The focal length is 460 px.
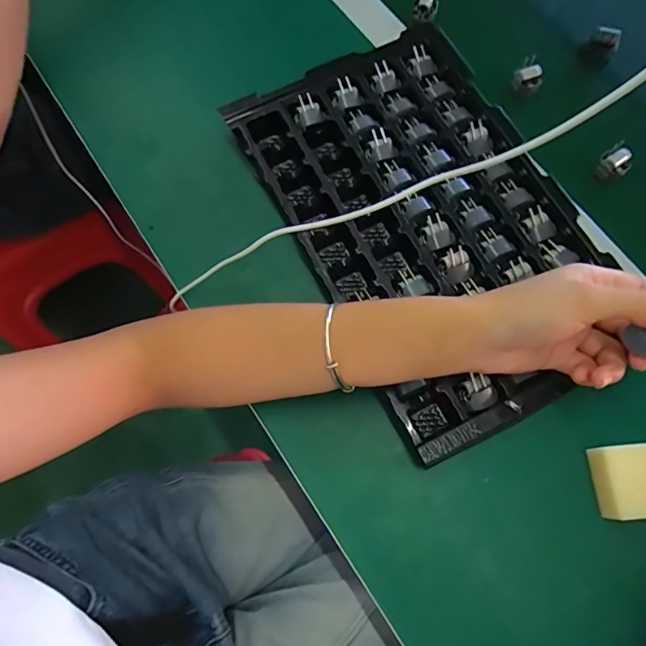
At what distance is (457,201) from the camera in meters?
0.397

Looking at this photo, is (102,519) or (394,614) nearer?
(394,614)

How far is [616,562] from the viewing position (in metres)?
0.319

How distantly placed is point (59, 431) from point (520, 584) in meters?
0.323

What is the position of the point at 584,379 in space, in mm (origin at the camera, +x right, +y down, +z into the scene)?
(175, 38, 306)

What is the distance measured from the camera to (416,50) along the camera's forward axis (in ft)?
1.455

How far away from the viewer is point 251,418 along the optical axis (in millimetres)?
988

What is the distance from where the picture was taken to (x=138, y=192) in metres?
0.427

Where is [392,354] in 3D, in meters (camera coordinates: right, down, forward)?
(0.046, 0.021, 0.300)

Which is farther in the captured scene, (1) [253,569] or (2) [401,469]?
(1) [253,569]

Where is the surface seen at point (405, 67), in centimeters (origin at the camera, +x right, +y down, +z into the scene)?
(7.7, -23.7, 44.5)

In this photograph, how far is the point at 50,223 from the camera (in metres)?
0.703

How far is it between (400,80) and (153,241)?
27.4 centimetres

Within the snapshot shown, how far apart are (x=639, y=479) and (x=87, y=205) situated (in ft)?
2.449

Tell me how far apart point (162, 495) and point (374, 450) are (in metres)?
0.241

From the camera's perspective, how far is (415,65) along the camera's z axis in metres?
0.446

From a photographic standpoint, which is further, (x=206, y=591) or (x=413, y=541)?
(x=206, y=591)

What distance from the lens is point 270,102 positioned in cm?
43.1

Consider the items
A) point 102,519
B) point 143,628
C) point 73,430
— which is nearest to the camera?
point 73,430

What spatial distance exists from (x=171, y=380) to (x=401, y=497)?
0.187m

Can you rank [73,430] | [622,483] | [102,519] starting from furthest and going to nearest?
[102,519] > [622,483] > [73,430]

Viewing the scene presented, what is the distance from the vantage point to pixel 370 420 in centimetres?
35.9

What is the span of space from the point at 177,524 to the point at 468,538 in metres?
0.268
